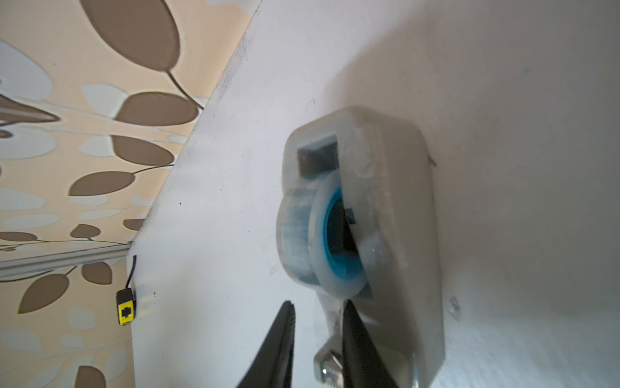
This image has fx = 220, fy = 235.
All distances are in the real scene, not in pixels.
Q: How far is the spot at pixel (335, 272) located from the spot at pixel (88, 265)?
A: Around 36.9 inches.
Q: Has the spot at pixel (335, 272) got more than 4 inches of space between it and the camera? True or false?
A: False
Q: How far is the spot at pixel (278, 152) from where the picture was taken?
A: Approximately 7.4 inches.
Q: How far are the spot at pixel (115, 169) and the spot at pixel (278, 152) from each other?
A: Around 15.0 inches, point to point.
